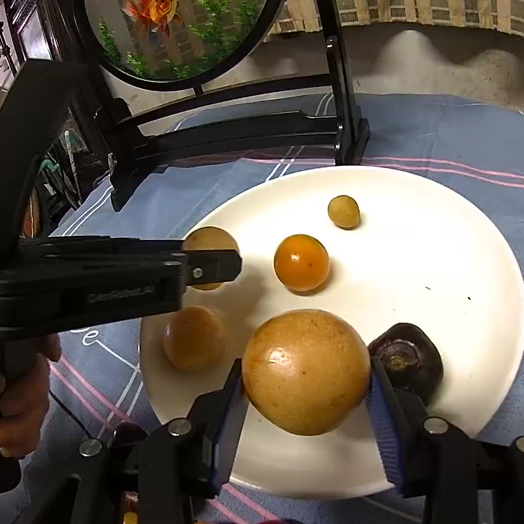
farther object (the larger tan round fruit seen at 306,364 | the black stand seen at 136,154):
The black stand.
true width of the larger tan round fruit seen at 306,364:
0.042 m.
range the white oval plate seen at 426,259 to the black stand seen at 136,154:
0.442 m.
